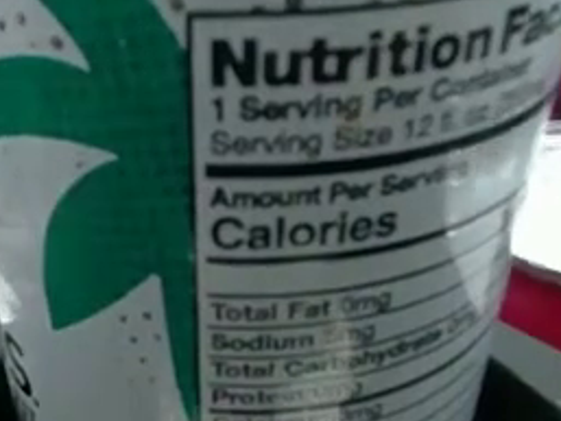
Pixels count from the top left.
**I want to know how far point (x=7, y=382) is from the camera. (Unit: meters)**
0.078 m

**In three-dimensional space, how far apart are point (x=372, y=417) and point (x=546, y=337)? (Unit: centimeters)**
5.2 cm

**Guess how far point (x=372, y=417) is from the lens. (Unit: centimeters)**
7.0 cm

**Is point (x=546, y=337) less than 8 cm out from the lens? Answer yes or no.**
No

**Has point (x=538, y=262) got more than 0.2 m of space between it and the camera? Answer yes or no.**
No

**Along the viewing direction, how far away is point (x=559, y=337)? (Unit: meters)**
0.112 m

